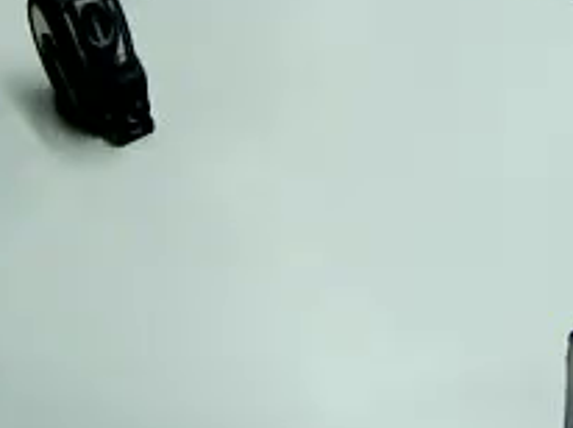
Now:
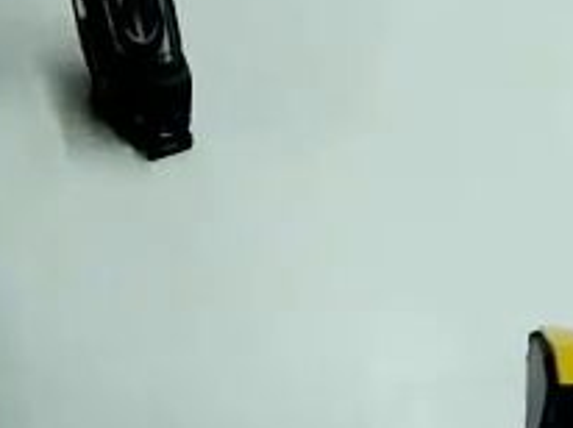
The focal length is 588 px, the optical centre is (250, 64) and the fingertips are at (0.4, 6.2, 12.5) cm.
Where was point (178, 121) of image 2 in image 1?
[140, 109]
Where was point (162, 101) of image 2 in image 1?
[124, 95]
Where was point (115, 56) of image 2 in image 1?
[79, 63]
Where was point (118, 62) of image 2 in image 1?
[82, 68]
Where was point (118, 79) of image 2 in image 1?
[83, 84]
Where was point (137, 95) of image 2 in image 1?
[103, 96]
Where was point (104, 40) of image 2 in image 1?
[68, 49]
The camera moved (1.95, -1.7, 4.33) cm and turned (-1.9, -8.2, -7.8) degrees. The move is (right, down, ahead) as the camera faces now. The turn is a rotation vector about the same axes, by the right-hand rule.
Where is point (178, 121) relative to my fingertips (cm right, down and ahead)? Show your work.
Match in image 1: (140, 109)
Lens distortion: small
Corrected for the turn = (140, 109) rotated by (1.9, 8.2, 7.8) degrees = (222, 79)
Disparity in x = 222 − 178 = 44 px
Pixels from centre = 222 − 250 = -28 px
Depth = (focal length × move right − pixels from centre × move ahead) / disparity = (588 × 1.95 − (-28) × 4.33) / 44 = (1146.6 − (-121.24)) / 44 = 1267.84 / 44 = 28.8 cm
Right of the camera = (x − centre x) × depth / focal length = (178 − 250) × 28.8 / 588 = -3.5 cm
Down from the camera = (y − centre y) × depth / focal length = (121 − 64) × 28.8 / 588 = 2.8 cm
From the fingertips = (right, down, depth) − fingertips = (-3.5, 2.8, 28.8) − (0.4, 6.2, 12.5) = (-3.9, -3.4, 16.3) cm
Between the fingers? no
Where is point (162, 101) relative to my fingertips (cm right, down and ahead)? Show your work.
Match in image 1: (124, 95)
Lens distortion: small
Corrected for the turn = (124, 95) rotated by (1.9, 8.2, 7.8) degrees = (208, 64)
Disparity in x = 208 − 162 = 46 px
Pixels from centre = 208 − 250 = -42 px
Depth = (focal length × move right − pixels from centre × move ahead) / disparity = (588 × 1.95 − (-42) × 4.33) / 46 = (1146.6 − (-181.86)) / 46 = 1328.46 / 46 = 28.9 cm
Right of the camera = (x − centre x) × depth / focal length = (162 − 250) × 28.9 / 588 = -4.3 cm
Down from the camera = (y − centre y) × depth / focal length = (101 − 64) × 28.9 / 588 = 1.8 cm
From the fingertips = (right, down, depth) − fingertips = (-4.3, 1.8, 28.9) − (0.4, 6.2, 12.5) = (-4.7, -4.4, 16.4) cm
Between the fingers? no
